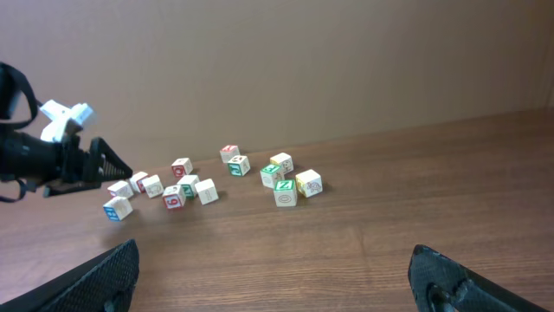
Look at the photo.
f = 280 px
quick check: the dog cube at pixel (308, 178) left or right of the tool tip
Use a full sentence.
The lateral correction needed for the dog cube at pixel (308, 178) is to the right.
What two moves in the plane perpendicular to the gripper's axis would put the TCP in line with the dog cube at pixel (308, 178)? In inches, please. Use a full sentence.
To line the gripper up with the dog cube at pixel (308, 178) in its own frame, it should move 2.0 inches right and 5.7 inches down.
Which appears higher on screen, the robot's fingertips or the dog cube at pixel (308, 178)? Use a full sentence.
In the picture, the dog cube at pixel (308, 178) appears higher than the robot's fingertips.
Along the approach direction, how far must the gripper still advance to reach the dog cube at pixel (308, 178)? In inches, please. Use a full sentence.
Measured along the approach axis, the fingertips are short of the dog cube at pixel (308, 178) by 12.3 inches.
